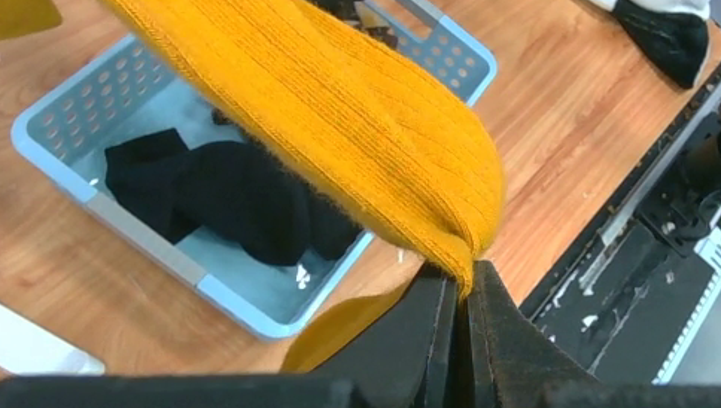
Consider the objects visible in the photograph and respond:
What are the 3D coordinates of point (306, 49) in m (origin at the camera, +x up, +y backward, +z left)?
(0.029, -0.125, 0.010)

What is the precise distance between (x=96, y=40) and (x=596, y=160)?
0.460 meters

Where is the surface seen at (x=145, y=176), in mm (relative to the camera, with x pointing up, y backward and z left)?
(18, -436, 135)

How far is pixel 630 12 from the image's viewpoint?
2.262 feet

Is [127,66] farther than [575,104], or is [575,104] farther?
[575,104]

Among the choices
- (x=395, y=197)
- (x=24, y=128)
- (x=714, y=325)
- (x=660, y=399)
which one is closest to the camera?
(x=660, y=399)

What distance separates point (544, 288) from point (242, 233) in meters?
0.263

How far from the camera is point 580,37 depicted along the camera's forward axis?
68.6 centimetres

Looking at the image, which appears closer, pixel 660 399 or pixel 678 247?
pixel 660 399

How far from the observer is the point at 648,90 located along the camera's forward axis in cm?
68.6

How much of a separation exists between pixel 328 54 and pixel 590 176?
543 millimetres

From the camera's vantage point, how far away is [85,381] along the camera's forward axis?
0.037 m

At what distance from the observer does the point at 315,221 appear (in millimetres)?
474

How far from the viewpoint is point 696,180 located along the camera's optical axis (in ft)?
2.027

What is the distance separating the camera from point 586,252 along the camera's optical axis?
1.903 ft

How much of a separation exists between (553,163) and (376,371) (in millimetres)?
564

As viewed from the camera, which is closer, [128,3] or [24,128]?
[128,3]

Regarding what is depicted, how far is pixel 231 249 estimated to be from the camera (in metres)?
0.494

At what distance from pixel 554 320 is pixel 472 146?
1.419 ft

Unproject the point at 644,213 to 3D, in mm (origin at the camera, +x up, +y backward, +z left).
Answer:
(-10, -615, -286)

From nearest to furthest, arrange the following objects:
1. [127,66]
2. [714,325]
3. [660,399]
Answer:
[660,399]
[127,66]
[714,325]

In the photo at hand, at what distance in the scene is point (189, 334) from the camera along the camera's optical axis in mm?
467

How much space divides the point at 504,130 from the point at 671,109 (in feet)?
0.755
